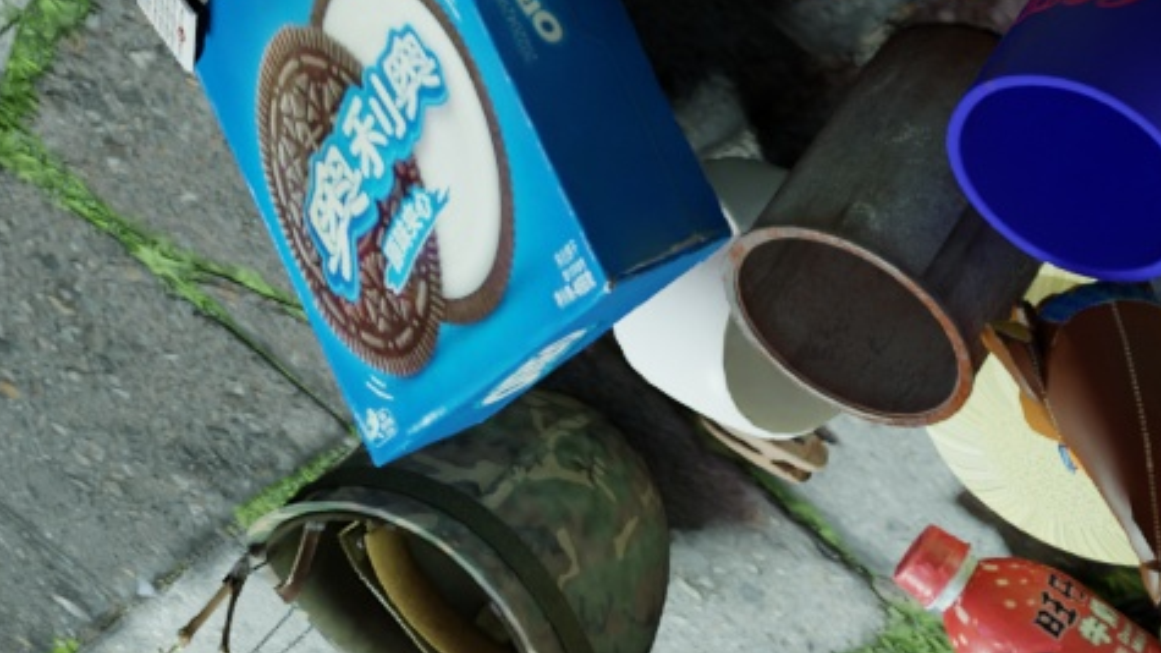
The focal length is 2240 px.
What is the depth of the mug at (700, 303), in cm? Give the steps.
Edge pixels: (738, 158), (739, 435)
Actual size ≈ 10.1 cm
Size in pixels = sqrt((739 - 738)^2 + (435 - 158)^2) = 277 px
Distance from the camera = focal length * actual size / size in pixels = 2240 * 10.1 / 277 = 81.7 cm
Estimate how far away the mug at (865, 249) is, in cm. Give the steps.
Edge pixels: (997, 34), (763, 354)
Actual size ≈ 13.3 cm
Size in pixels = sqrt((997 - 763)^2 + (354 - 34)^2) = 396 px
Distance from the camera = focal length * actual size / size in pixels = 2240 * 13.3 / 396 = 75.2 cm
